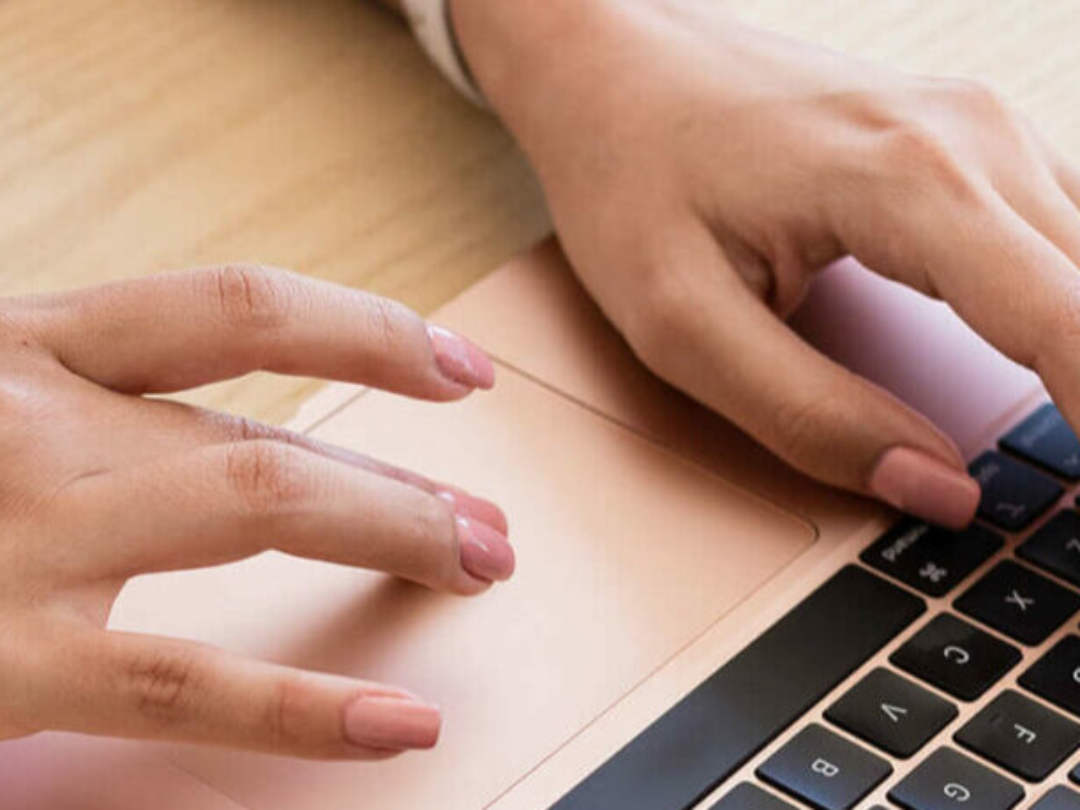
Q1. How far does the trackpad located at <500, 645> lie from the point of view of this shot in centimetres? Leave out the unit.
A1. 65.5

Q2. What distance separates the keyboard key located at <720, 726> from the camera in centimetres? Leave out the unit.
A2. 63.6

Q3. Can you measure the keyboard key located at <720, 726> to the trackpad located at <500, 645> in centimetres? Leave out the unit.
A3. 4.4

